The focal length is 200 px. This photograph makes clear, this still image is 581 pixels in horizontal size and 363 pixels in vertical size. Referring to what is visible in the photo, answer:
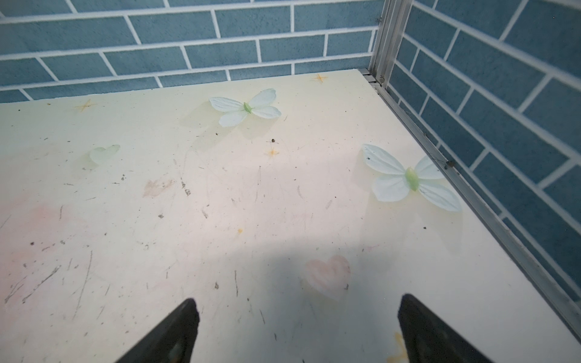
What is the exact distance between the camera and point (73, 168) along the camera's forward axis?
9.41 inches

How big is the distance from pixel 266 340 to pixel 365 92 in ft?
1.122

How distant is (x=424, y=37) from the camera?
31.8cm

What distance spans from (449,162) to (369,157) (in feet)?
0.473

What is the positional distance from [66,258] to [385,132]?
35.7 centimetres

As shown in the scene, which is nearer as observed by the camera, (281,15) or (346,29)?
(281,15)

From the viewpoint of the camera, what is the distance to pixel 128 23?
0.313 metres

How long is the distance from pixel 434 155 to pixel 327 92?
0.189 m

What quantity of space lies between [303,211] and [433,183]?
146 mm

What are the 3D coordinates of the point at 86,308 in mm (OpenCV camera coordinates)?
(-156, 82, 152)

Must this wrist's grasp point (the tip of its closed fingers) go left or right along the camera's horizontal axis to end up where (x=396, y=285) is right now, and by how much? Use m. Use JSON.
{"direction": "right", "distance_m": 0.080}

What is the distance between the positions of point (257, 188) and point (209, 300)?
104mm

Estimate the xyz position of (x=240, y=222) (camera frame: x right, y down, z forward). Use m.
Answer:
(-0.052, 0.029, 0.194)

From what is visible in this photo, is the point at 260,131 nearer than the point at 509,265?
No

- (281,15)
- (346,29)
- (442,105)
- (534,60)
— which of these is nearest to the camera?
(534,60)

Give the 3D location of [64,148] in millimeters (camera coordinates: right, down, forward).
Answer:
(-295, -50, 261)

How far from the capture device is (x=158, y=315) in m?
0.149

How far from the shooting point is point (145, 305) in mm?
153

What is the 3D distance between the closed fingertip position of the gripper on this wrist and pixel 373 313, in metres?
0.086

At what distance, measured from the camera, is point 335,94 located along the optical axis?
1.096 ft

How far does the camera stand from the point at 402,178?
22.7cm

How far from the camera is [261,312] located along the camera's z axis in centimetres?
15.0

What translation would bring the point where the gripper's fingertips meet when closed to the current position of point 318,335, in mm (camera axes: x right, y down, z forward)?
(17, 44, 47)

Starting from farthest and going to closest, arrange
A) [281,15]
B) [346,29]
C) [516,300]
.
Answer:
[346,29] → [281,15] → [516,300]

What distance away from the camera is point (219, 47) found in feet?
1.162

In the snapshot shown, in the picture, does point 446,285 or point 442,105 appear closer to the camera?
point 446,285

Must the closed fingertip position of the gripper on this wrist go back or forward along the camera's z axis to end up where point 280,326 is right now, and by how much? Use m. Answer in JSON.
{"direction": "forward", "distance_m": 0.050}
